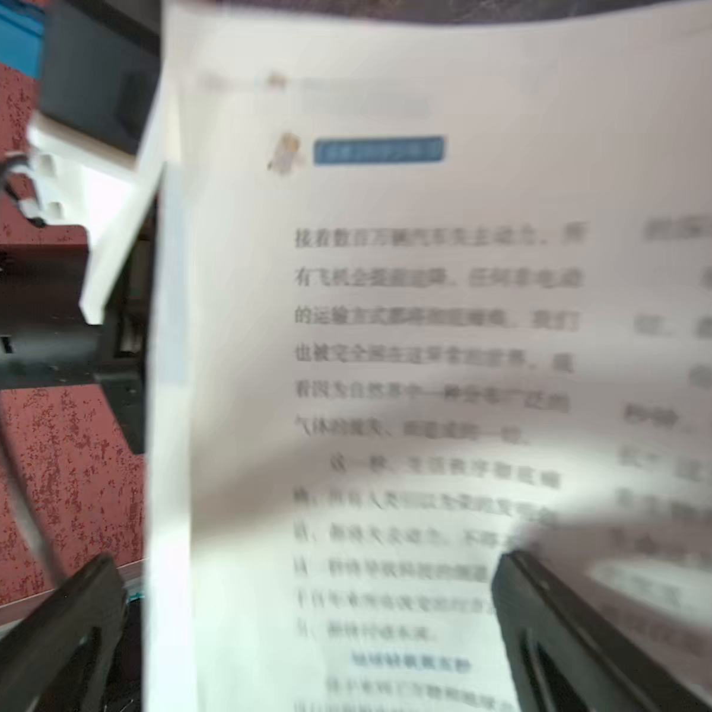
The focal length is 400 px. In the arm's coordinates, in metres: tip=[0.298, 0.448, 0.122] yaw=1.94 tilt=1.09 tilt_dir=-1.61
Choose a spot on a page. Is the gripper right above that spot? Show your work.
Page: pixel (534, 248)
Spot straight below the gripper: (365, 555)
Error right in the picture ≈ 0.026 m
Error up in the picture ≈ 0.072 m
Picture right, in the arm's axes = (cos(yaw), sin(yaw)) = (cos(1.94), sin(1.94)) = (-0.361, 0.933)
Picture up, in the arm's axes = (-sin(yaw), cos(yaw)) = (-0.933, -0.361)
Move = error right × picture right + error up × picture up = 0.026 × (-0.361, 0.933) + 0.072 × (-0.933, -0.361) = (-0.077, -0.002) m
Goal = tip + move = (0.298, 0.448) + (-0.077, -0.002) = (0.221, 0.446) m
Distance to move = √((-0.077)² + (-0.002)²) = 0.077 m
Lined up (within 0.02 m)? 0.077 ≥ 0.02, so no
